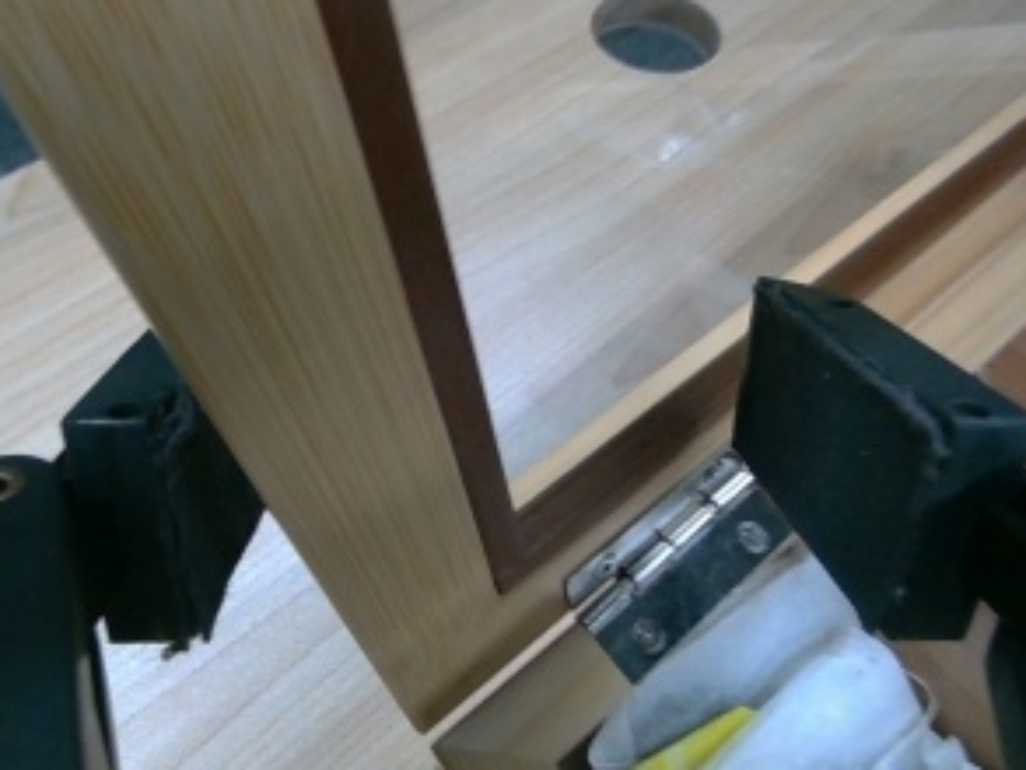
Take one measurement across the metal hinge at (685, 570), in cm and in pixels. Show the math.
Real size: about 1.7 cm
Endpoints: (641, 519), (714, 604)
Apparent size = sqrt((714 - 641)^2 + (604 - 519)^2) = 112 px
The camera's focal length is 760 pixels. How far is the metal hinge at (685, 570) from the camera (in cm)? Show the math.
Distance = focal length * real size / apparent size = 760 * 1.7 / 112 = 11.5 cm
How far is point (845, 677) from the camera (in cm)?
12.9
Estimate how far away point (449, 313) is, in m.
0.06
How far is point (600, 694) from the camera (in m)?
0.11
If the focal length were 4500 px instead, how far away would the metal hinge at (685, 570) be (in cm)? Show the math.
Distance = focal length * real size / apparent size = 4500 * 1.7 / 112 = 68.3 cm
